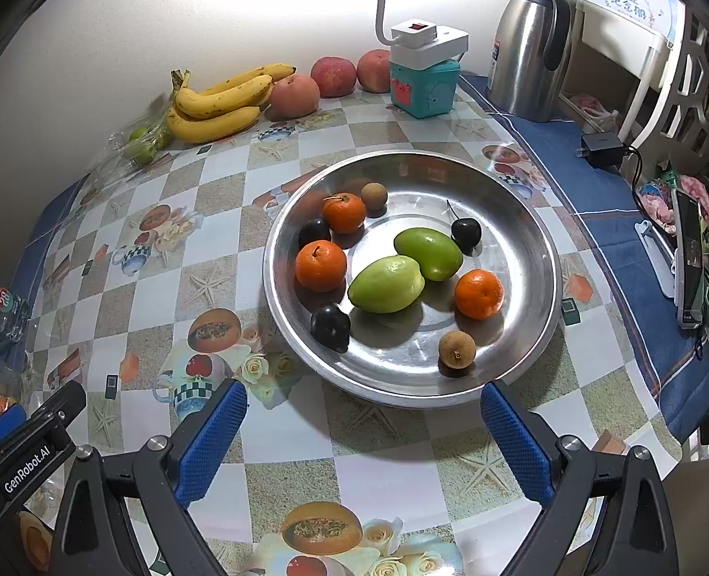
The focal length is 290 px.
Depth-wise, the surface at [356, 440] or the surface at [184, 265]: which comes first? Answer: surface at [356, 440]
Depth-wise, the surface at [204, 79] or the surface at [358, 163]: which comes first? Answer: surface at [358, 163]
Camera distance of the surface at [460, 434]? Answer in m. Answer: 0.173
